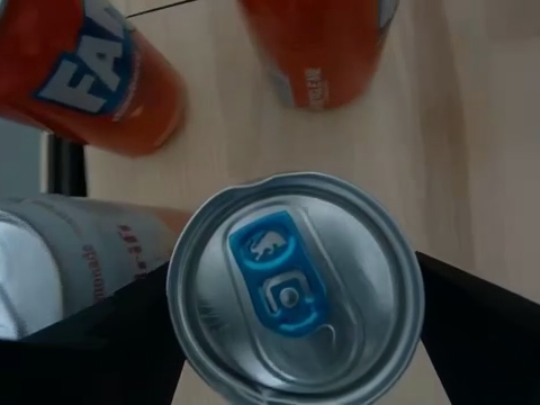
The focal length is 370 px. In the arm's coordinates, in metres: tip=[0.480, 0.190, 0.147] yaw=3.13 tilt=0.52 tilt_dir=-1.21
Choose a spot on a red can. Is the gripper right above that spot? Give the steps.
Red can: pixel (48, 63)
Going straight down, the gripper lands at: (308, 269)
Gap right in the image ≈ -0.081 m
Gap up in the image ≈ 0.065 m
Image right, in the arm's axes = (cos(yaw), sin(yaw)) = (cos(3.13), sin(3.13)) = (-1.000, 0.012)
Image up, in the arm's axes = (-sin(yaw), cos(yaw)) = (-0.012, -1.000)
Move = gap right × image right + gap up × image up = -0.081 × (-1.000, 0.012) + 0.065 × (-0.012, -1.000) = (0.080, -0.066) m
Goal = tip + move = (0.480, 0.190) + (0.080, -0.066) = (0.560, 0.124) m
Distance to move = √(0.080² + (-0.066)²) = 0.104 m
Lined up (within 0.02 m)? 0.104 ≥ 0.02, so no
